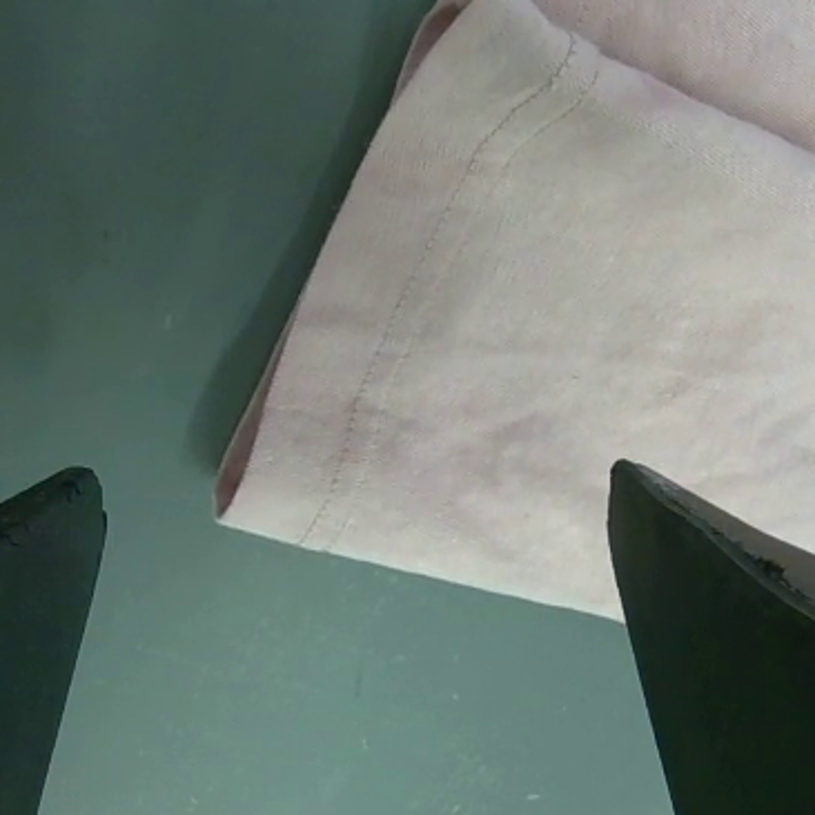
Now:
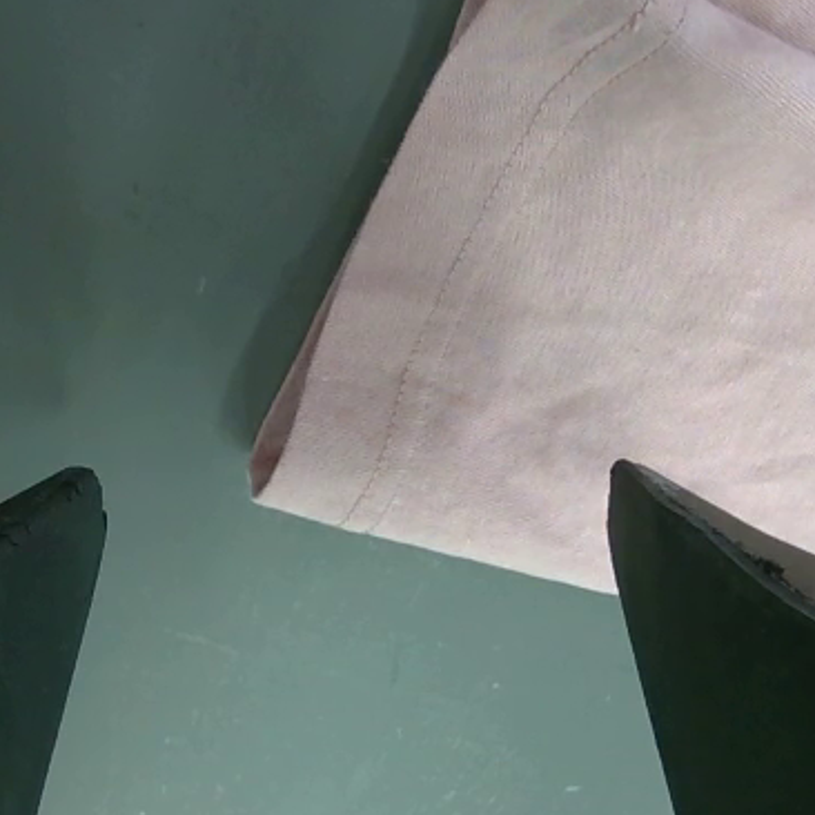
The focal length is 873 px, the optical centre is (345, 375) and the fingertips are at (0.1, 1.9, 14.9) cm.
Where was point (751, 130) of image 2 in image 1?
[666, 177]
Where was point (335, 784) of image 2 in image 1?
[304, 795]
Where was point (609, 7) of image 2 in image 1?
[528, 71]
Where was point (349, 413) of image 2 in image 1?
[306, 439]
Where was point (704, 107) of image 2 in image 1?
[622, 157]
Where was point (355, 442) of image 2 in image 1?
[311, 465]
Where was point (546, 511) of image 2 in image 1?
[495, 528]
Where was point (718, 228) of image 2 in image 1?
[645, 264]
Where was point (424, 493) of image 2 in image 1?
[378, 513]
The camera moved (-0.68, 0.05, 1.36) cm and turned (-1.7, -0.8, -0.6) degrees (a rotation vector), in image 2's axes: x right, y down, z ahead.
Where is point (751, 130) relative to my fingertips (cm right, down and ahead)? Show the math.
Match in image 1: (666, 177)
Lens distortion: small
With the camera's turn undone = (666, 177) rotated by (1.7, 0.8, 0.6) degrees = (685, 152)
Shift in x = 685 - 751 = -66 px
Pixels from centre = 685 - 345 = 340 px
Depth = (focal length × move right - pixels from centre × move ahead) / shift = (873 × (-0.68) - 340 × 1.36) / (-66) = (-593.64 - 462.4) / (-66) = -1056.04 / (-66) = 16.0 cm
Right of the camera = (x - centre x) × depth / focal length = (751 - 345) × 16.0 / 873 = 7.4 cm
Down from the camera = (y - centre y) × depth / focal length = (130 - 375) × 16.0 / 873 = -4.5 cm
Offset = (right, down, depth) - fingertips = (7.4, -4.5, 16.0) - (0.1, 1.9, 14.9) = (7.3, -6.4, 1.1) cm
Between the fingers? no
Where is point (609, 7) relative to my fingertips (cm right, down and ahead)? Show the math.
Match in image 1: (528, 71)
Lens distortion: small
With the camera's turn undone = (528, 71) rotated by (1.7, 0.8, 0.6) degrees = (546, 43)
Shift in x = 546 - 609 = -63 px
Pixels from centre = 546 - 345 = 201 px
Depth = (focal length × move right - pixels from centre × move ahead) / shift = (873 × (-0.68) - 201 × 1.36) / (-63) = (-593.64 - 273.36) / (-63) = -867 / (-63) = 13.8 cm
Right of the camera = (x - centre x) × depth / focal length = (609 - 345) × 13.8 / 873 = 4.2 cm
Down from the camera = (y - centre y) × depth / focal length = (7 - 375) × 13.8 / 873 = -5.8 cm
Offset = (right, down, depth) - fingertips = (4.2, -5.8, 13.8) - (0.1, 1.9, 14.9) = (4.1, -7.7, -1.1) cm
Between the fingers? no
